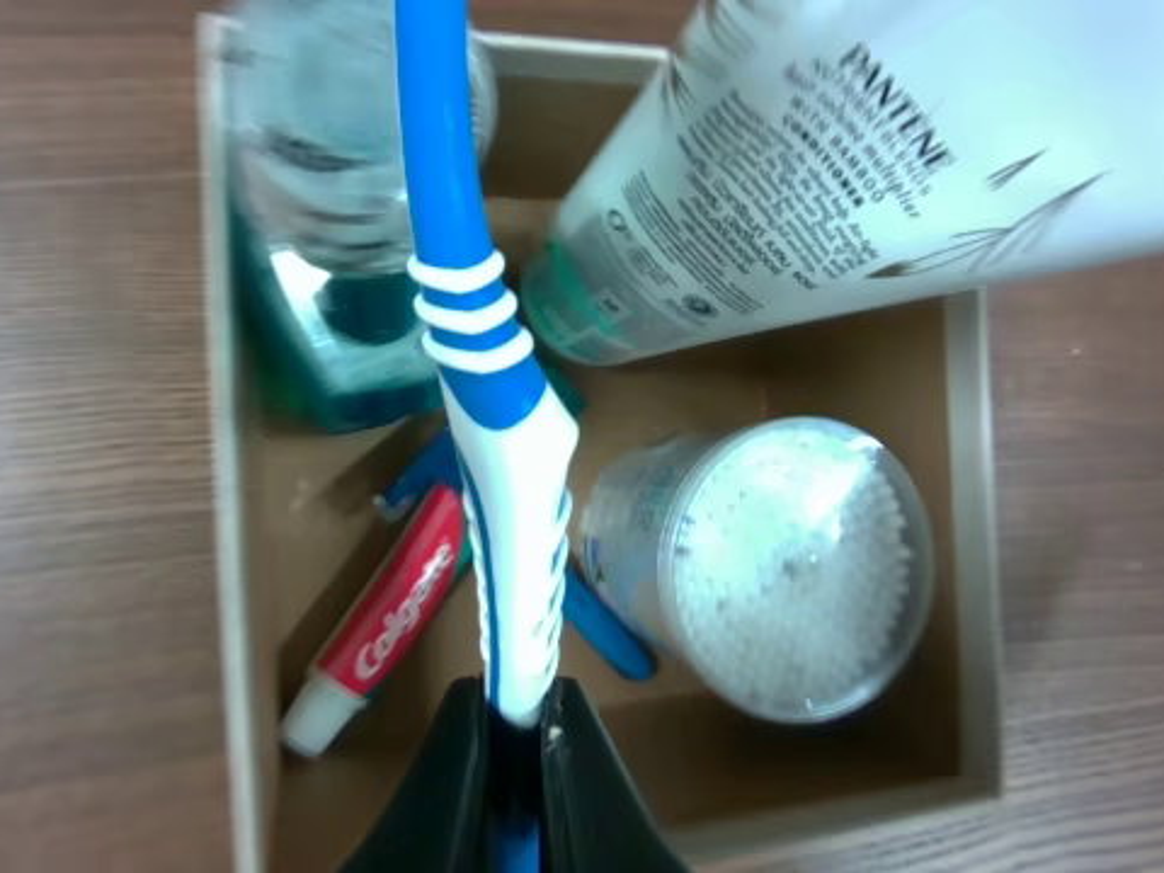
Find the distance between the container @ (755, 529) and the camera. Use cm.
around 20.8 cm

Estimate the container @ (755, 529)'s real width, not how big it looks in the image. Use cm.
around 9.1 cm

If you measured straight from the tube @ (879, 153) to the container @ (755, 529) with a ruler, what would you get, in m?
around 0.113 m

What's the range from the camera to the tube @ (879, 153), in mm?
around 118 mm

